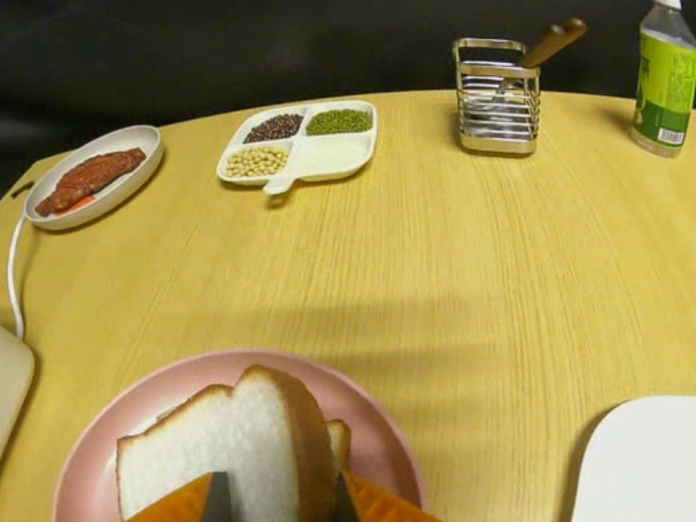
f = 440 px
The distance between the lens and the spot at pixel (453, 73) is 21.7 inches.
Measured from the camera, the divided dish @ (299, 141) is 17.2 inches away.
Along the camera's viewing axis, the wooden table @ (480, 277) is 11.5 inches out.
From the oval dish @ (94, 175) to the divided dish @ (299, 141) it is 10.3 inches.
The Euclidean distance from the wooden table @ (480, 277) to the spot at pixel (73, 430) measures 11.9 inches.
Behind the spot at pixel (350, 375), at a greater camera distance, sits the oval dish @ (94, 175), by 8.7 inches.
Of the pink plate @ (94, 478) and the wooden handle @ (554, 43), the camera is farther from the wooden handle.
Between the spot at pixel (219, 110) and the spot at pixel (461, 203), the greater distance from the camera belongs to the spot at pixel (219, 110).
